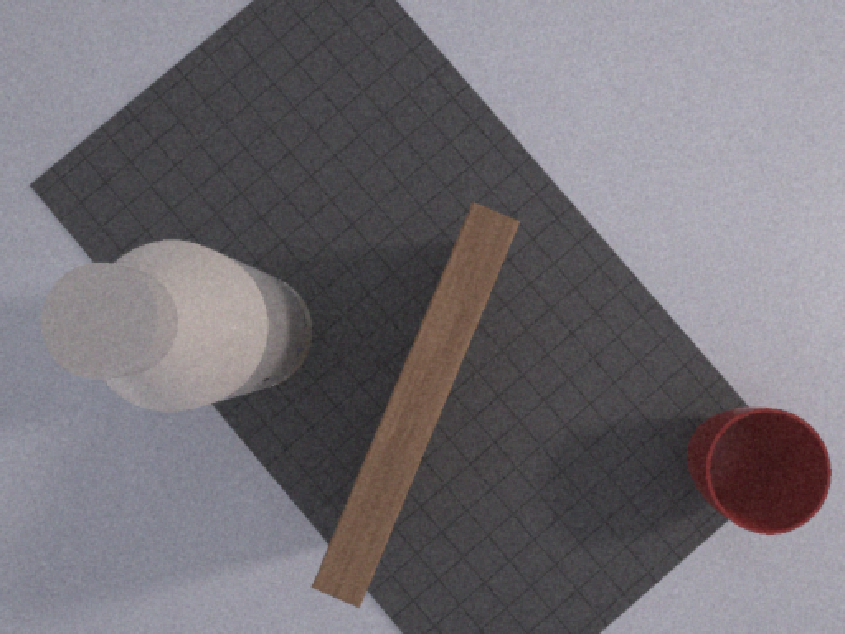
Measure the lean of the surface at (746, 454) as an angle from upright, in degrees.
90
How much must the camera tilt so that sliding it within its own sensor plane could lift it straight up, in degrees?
88
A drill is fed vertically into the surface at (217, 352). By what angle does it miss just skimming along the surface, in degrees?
27
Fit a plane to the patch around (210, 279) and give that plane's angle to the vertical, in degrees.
27
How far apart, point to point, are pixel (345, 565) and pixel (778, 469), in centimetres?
20.8
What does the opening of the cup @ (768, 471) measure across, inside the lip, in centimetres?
5.0
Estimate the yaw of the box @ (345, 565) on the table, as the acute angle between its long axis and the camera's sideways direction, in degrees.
67
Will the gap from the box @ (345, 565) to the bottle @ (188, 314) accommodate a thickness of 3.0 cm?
yep
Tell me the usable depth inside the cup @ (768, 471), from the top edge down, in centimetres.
3.8
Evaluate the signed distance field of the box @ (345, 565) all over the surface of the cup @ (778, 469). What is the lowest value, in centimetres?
11.5
